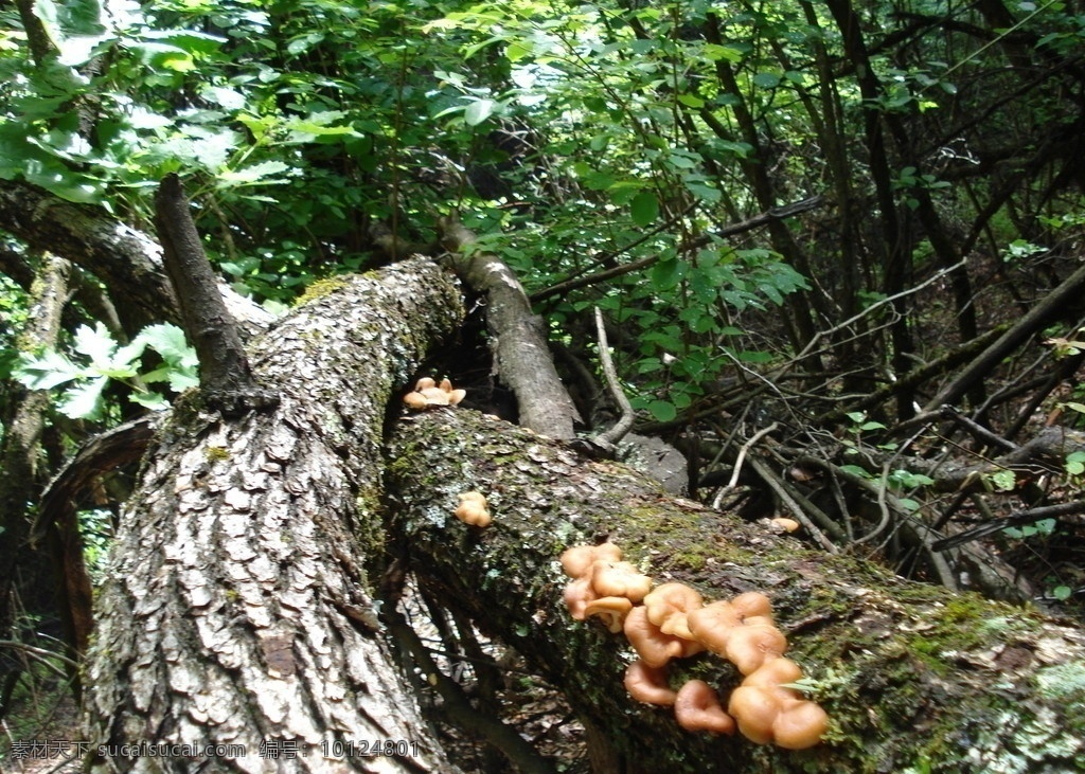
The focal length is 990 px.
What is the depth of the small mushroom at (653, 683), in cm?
68.8
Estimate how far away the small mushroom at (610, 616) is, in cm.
71.5
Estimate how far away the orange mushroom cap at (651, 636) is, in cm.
68.8
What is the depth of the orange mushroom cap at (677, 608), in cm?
69.0
